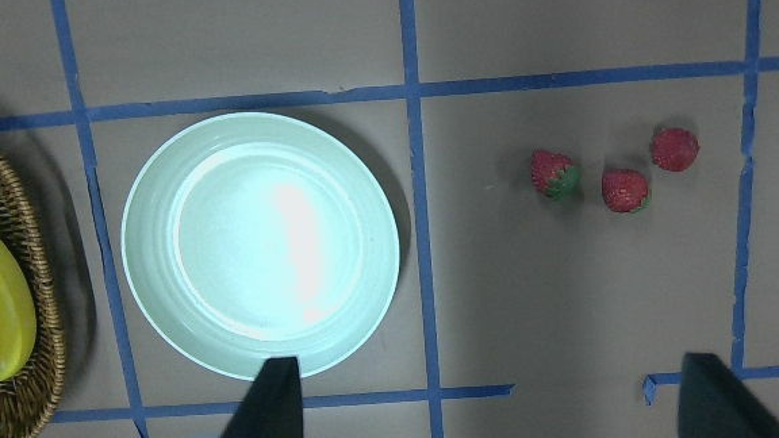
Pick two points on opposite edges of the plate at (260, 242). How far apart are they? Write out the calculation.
Actual size ~ 19.8 cm
Edge pixels: (122, 246), (398, 246)
Apparent size = 398 - 122 = 276 px
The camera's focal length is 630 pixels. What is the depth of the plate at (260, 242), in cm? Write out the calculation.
Depth = focal length * actual size / apparent size = 630 * 19.8 / 276 = 45.2 cm
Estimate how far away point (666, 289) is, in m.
0.485
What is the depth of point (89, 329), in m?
0.491
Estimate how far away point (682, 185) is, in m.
0.467
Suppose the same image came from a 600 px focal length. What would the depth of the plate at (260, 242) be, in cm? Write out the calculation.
Depth = focal length * actual size / apparent size = 600 * 19.8 / 276 = 43.0 cm
